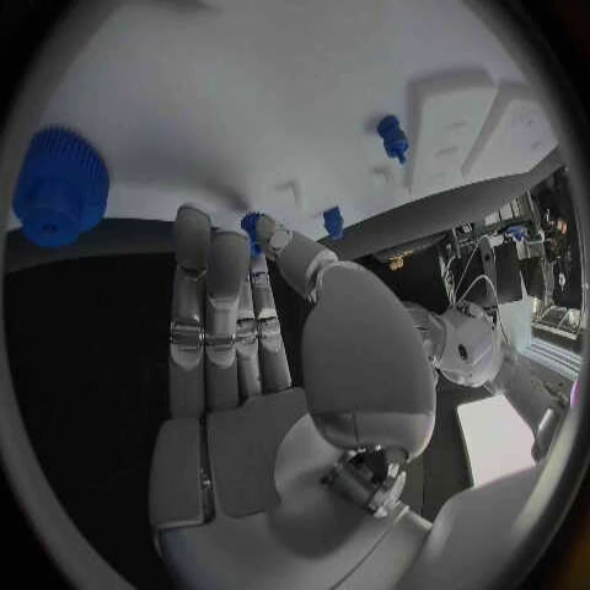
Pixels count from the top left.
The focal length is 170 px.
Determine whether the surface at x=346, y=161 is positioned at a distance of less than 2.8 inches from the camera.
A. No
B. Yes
A
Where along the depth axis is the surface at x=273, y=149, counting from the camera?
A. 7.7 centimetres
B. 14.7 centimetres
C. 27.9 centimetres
A
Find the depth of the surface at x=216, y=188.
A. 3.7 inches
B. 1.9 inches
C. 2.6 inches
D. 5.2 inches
A
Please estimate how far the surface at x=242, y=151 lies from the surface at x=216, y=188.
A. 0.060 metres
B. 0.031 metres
B
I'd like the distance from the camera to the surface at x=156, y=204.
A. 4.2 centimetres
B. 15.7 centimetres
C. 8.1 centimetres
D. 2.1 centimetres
C
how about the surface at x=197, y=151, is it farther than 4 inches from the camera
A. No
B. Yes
A
